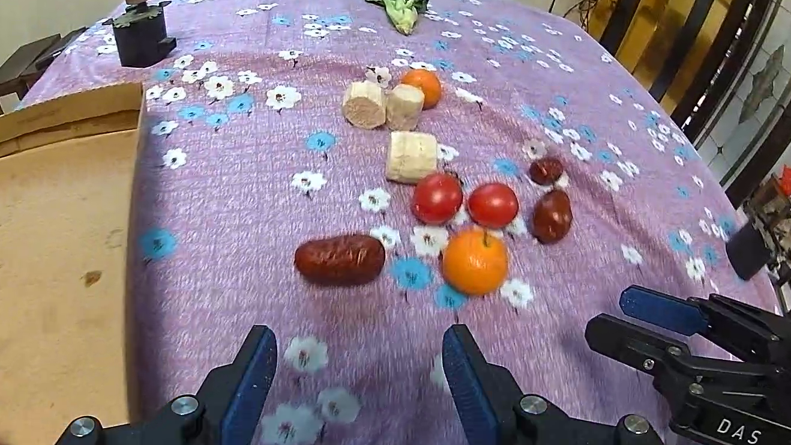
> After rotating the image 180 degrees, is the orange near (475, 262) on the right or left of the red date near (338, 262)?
left
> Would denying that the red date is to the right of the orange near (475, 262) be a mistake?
no
